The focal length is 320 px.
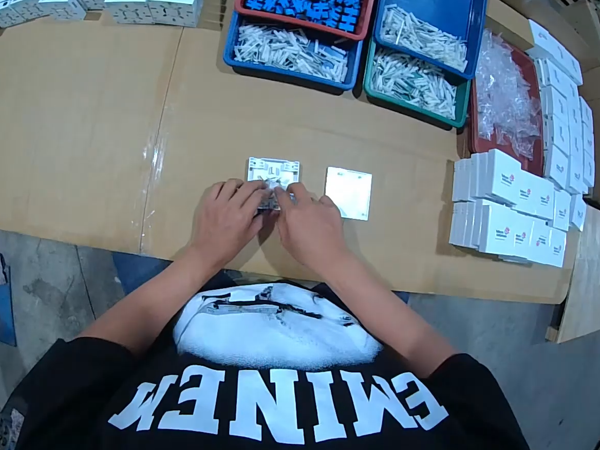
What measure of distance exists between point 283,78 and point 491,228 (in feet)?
1.53

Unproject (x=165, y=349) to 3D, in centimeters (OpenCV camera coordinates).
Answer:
(-18.1, 17.0, 38.0)

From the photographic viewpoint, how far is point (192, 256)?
1.497 ft

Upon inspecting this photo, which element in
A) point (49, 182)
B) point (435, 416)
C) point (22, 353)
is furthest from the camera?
point (22, 353)

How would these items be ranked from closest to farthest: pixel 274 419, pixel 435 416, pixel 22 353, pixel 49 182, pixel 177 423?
pixel 177 423, pixel 274 419, pixel 435 416, pixel 49 182, pixel 22 353

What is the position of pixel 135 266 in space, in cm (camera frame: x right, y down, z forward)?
(-30.1, 7.6, 52.1)

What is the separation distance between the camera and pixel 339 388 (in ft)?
0.88

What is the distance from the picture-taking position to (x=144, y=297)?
39.1 cm

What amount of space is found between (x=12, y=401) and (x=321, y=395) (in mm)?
757

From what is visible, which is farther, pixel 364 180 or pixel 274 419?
pixel 364 180

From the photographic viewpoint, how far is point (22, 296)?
1044 mm

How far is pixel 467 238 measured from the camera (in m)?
0.55

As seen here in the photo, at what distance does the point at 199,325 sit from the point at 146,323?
0.09m

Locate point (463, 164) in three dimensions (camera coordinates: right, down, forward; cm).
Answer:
(34.1, -12.7, 58.5)

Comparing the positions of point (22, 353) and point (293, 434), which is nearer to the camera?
point (293, 434)

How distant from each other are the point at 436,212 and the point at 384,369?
39.0cm

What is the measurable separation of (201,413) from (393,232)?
491 mm

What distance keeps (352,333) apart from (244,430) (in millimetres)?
219

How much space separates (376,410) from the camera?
24.1cm

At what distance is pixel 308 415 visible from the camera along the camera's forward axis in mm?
233

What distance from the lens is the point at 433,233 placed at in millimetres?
613

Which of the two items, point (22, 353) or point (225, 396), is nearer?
point (225, 396)

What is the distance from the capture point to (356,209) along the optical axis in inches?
22.35
